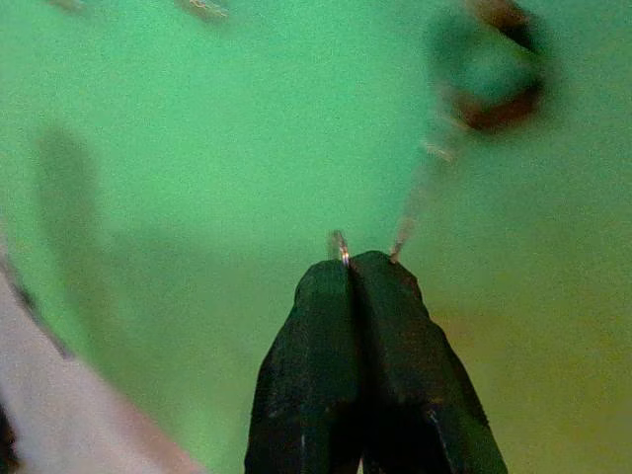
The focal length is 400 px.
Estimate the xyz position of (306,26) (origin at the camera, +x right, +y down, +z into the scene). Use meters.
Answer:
(-0.003, -0.063, 0.121)

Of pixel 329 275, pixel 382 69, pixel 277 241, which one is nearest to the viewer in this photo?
pixel 329 275

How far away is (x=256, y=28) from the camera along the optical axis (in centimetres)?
13.2

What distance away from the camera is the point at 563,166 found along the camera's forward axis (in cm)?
8.9

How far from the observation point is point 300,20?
0.122 meters

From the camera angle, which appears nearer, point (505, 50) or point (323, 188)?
point (505, 50)

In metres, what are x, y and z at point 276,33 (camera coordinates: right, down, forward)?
(-0.012, -0.065, 0.128)

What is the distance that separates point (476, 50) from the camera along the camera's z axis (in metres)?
0.090

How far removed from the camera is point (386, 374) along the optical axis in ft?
0.200

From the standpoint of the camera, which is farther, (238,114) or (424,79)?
(238,114)

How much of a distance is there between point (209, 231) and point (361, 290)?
12.3 cm

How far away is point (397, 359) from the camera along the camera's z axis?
0.062 metres

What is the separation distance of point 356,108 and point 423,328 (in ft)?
0.244

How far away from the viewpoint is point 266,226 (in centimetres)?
16.4

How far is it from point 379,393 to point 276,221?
0.345 ft

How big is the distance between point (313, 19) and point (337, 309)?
0.299 feet

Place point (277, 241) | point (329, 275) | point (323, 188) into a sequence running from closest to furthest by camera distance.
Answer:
1. point (329, 275)
2. point (323, 188)
3. point (277, 241)

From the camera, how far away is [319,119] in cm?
13.0

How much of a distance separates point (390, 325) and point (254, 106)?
0.341 ft

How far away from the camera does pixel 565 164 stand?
0.293 feet

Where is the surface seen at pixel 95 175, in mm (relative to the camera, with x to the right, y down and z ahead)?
(-130, -35, 236)

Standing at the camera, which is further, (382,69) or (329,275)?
(382,69)
